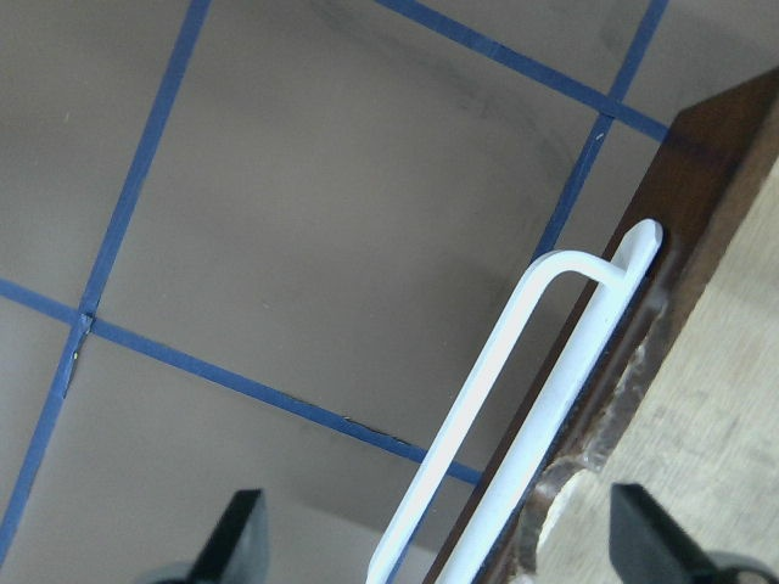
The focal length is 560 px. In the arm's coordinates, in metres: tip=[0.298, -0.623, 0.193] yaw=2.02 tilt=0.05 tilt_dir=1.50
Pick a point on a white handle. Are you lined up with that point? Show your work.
White handle: at (621, 274)
Going straight down, the gripper lands at: (398, 348)
Offset right in the image ≈ 0.073 m
Offset up in the image ≈ 0.058 m
Image right, in the arm's axes = (cos(yaw), sin(yaw)) = (cos(2.02), sin(2.02)) = (-0.434, 0.901)
Image up, in the arm's axes = (-sin(yaw), cos(yaw)) = (-0.901, -0.434)
Move = offset right · image right + offset up · image up = 0.073 · (-0.434, 0.901) + 0.058 · (-0.901, -0.434) = (-0.084, 0.041) m
Target = tip + move = (0.298, -0.623) + (-0.084, 0.041) = (0.214, -0.582) m
Length of the move = √((-0.084)² + 0.041²) = 0.093 m
Lined up (within 0.02 m)? 0.093 ≥ 0.02, so no
